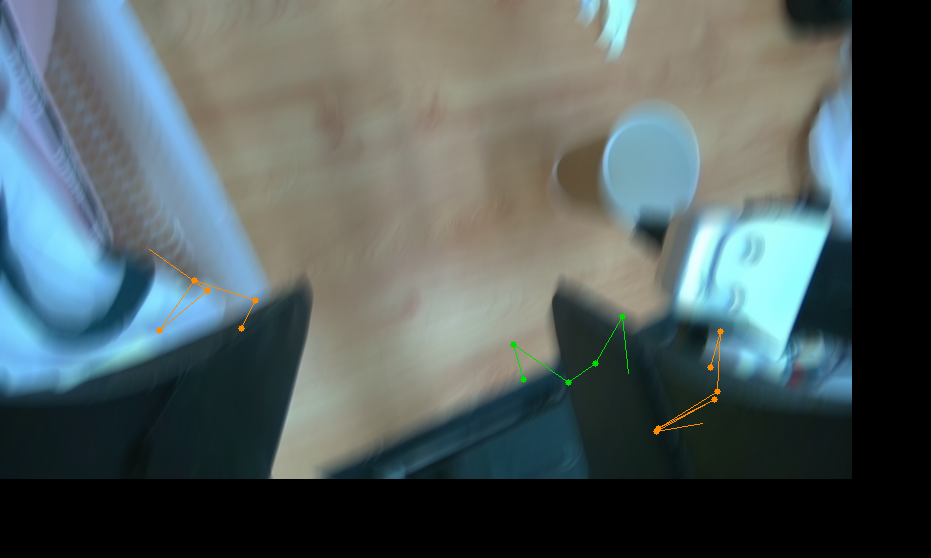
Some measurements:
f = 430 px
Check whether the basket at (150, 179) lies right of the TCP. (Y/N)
N
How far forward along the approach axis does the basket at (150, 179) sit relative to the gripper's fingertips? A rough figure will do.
around 0.14 metres
